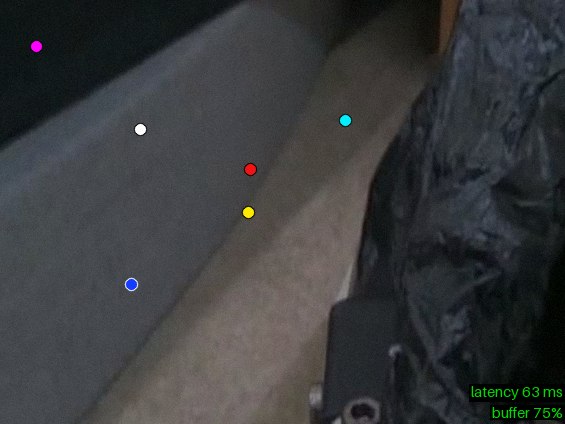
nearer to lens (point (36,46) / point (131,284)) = point (36,46)
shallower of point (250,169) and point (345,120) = point (250,169)
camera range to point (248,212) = 661 mm
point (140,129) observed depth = 494 mm
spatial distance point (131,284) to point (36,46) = 172 mm
